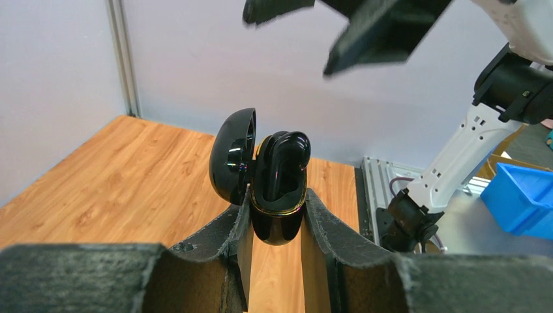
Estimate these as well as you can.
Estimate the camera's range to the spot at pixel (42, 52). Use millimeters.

548 millimeters

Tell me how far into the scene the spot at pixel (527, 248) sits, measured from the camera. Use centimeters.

67.5 centimeters

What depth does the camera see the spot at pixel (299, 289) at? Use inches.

19.9 inches

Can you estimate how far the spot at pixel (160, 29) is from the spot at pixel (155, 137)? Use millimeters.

283 millimeters

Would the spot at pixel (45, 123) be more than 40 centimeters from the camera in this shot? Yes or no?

yes

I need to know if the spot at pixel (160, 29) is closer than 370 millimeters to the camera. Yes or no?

no

